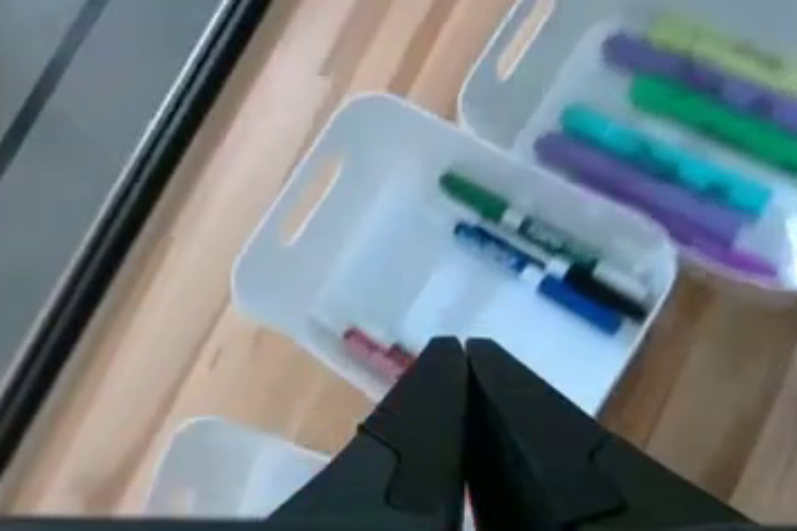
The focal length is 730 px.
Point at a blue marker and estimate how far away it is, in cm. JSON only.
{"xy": [487, 246], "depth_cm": 41.5}
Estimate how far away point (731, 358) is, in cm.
36.4
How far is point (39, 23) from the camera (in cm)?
201.0
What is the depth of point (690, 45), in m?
0.395
